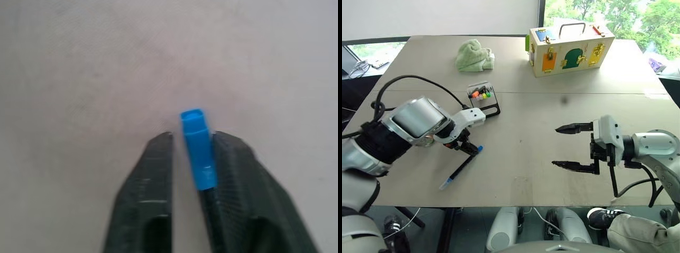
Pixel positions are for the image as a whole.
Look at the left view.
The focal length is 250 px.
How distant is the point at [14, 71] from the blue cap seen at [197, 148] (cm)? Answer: That's roughly 7.6 centimeters.
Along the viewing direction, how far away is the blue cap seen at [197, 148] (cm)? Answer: Close to 10.4 centimeters.
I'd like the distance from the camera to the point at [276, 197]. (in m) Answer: 0.067 meters from the camera.
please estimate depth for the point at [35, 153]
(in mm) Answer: Roughly 99 millimeters.
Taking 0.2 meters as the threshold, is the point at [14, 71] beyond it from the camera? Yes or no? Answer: No.
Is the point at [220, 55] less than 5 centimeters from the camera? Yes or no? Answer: No.
